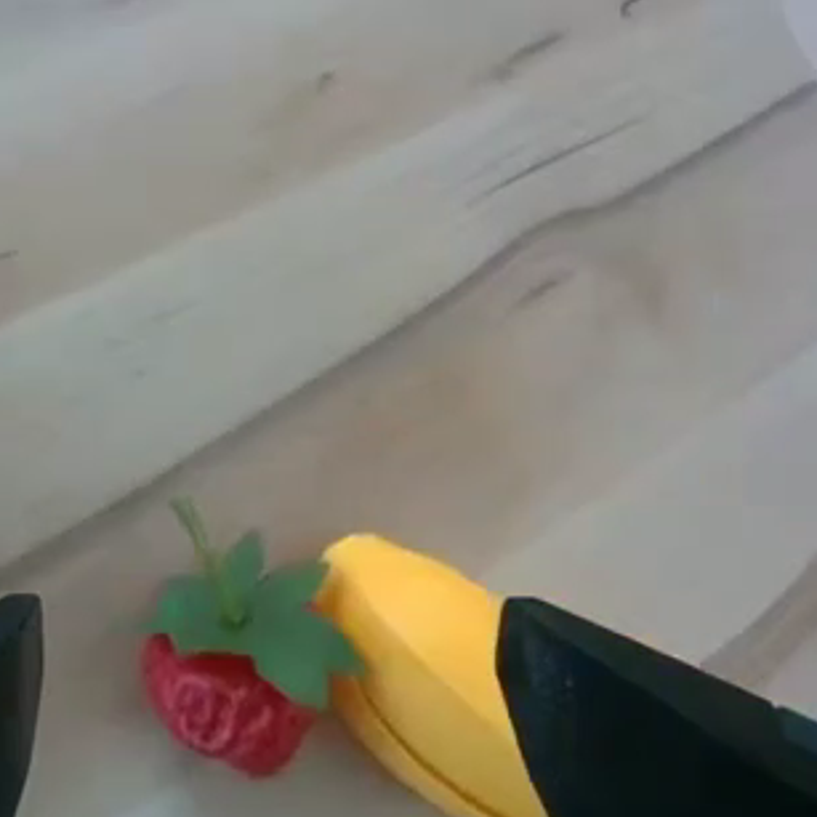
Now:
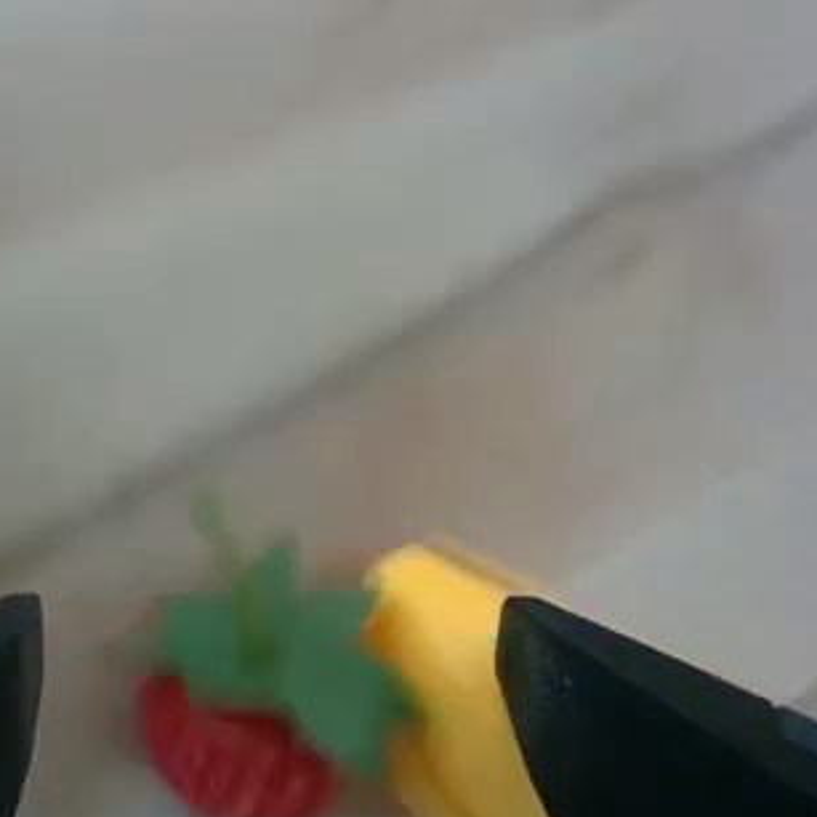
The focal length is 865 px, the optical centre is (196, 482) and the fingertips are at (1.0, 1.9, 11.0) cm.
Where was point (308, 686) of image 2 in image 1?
[272, 644]
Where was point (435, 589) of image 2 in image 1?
[378, 565]
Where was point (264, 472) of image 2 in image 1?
[243, 481]
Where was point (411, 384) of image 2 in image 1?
[362, 402]
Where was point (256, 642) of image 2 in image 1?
[229, 612]
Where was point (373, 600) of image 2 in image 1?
[325, 572]
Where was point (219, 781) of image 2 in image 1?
[207, 722]
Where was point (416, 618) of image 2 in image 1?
[362, 588]
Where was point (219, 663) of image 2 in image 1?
[201, 629]
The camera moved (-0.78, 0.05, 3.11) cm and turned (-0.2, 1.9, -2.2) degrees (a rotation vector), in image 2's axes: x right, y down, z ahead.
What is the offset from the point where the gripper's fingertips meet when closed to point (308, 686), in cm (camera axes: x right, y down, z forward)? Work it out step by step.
Match in image 1: (272, 644)
Lens distortion: small
Without the rotation = (272, 644) rotated by (0.2, -1.9, 2.2) degrees = (237, 643)
Shift in x = 237 - 308 = -71 px
Pixels from centre = 237 - 196 = 41 px
Depth = (focal length * move right - pixels from centre * move ahead) / shift = (865 * (-0.78) - 41 * 3.11) / (-71) = (-674.7 - 127.51) / (-71) = -802.21 / (-71) = 11.3 cm
Right of the camera = (x - centre x) * depth / focal length = (308 - 196) * 11.3 / 865 = 1.5 cm
Down from the camera = (y - centre y) * depth / focal length = (686 - 482) * 11.3 / 865 = 2.7 cm
Offset = (right, down, depth) - fingertips = (1.5, 2.7, 11.3) - (1.0, 1.9, 11.0) = (0.5, 0.8, 0.3) cm
If I closed now, would that point be between the fingertips? yes
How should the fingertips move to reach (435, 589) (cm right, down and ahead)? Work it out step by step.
Match in image 1: (378, 565)
Lens distortion: small
Without the rotation = (378, 565) rotated by (0.2, -1.9, 2.2) degrees = (345, 568)
Shift in x = 345 - 435 = -90 px
Pixels from centre = 345 - 196 = 149 px
Depth = (focal length * move right - pixels from centre * move ahead) / shift = (865 * (-0.78) - 149 * 3.11) / (-90) = (-674.7 - 463.39) / (-90) = -1138.09 / (-90) = 12.6 cm
Right of the camera = (x - centre x) * depth / focal length = (435 - 196) * 12.6 / 865 = 3.5 cm
Down from the camera = (y - centre y) * depth / focal length = (589 - 482) * 12.6 / 865 = 1.6 cm
Offset = (right, down, depth) - fingertips = (3.5, 1.6, 12.6) - (1.0, 1.9, 11.0) = (2.5, -0.3, 1.6) cm
If I closed now, would that point be between the fingertips? no
